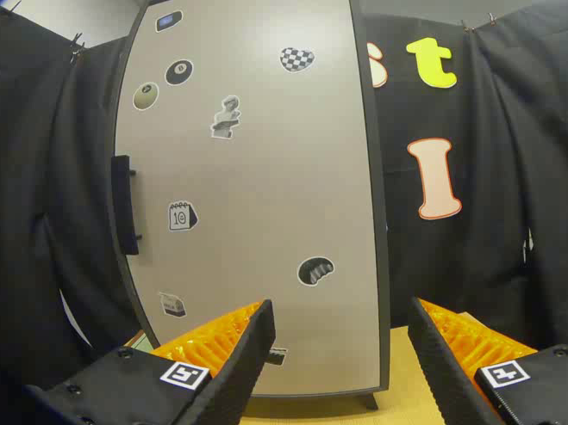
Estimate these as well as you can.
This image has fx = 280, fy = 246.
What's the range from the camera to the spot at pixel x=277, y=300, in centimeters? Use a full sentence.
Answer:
From the lens, the spot at pixel x=277, y=300 is about 35.7 centimeters away.
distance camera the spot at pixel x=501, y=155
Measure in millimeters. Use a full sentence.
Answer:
The range from the camera to the spot at pixel x=501, y=155 is 668 millimeters.
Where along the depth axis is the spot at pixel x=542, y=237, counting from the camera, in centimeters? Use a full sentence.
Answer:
The distance between the lens and the spot at pixel x=542, y=237 is 53.5 centimeters.
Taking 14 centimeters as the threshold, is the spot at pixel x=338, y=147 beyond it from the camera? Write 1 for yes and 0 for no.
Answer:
1
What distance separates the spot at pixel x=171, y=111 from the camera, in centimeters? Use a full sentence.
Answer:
The camera sees the spot at pixel x=171, y=111 at a depth of 33.6 centimeters.
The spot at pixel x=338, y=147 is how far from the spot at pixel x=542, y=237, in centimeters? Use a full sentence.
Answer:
A string stretched from the spot at pixel x=542, y=237 to the spot at pixel x=338, y=147 would measure 73.0 centimeters.
